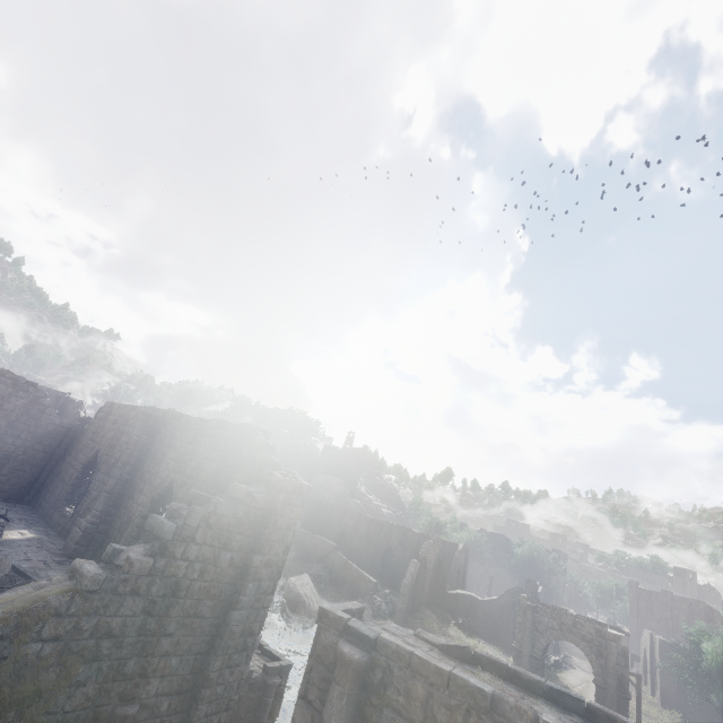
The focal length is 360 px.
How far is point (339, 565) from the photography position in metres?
40.5

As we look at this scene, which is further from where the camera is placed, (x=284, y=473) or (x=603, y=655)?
(x=603, y=655)

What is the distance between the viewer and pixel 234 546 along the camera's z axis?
33.6 ft

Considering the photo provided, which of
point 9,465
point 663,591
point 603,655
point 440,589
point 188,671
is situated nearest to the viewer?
point 188,671

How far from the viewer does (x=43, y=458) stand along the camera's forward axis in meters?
22.0

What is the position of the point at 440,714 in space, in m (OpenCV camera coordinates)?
(1.30, 5.86, 6.00)

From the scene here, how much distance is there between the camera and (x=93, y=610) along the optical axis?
25.0 ft

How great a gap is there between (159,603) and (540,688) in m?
8.56

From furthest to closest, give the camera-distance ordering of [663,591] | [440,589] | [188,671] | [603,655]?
1. [663,591]
2. [440,589]
3. [603,655]
4. [188,671]

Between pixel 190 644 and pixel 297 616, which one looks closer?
pixel 190 644

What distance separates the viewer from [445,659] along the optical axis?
25.0ft

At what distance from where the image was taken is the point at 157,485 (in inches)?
600

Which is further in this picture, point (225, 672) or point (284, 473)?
point (284, 473)

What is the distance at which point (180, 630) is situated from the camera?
29.7 ft

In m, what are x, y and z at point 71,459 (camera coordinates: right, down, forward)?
(-17.02, 5.74, 21.23)

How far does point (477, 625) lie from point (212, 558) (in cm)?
3950

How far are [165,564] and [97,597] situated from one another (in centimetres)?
139

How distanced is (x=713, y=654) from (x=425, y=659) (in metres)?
37.9

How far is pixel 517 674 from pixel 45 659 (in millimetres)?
9344

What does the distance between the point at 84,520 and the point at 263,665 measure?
10.5 meters

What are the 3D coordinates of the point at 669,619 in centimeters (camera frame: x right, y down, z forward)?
(5173, 4338, 6075)

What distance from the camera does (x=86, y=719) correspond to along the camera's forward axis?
297 inches

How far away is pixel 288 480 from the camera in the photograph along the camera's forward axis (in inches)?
446
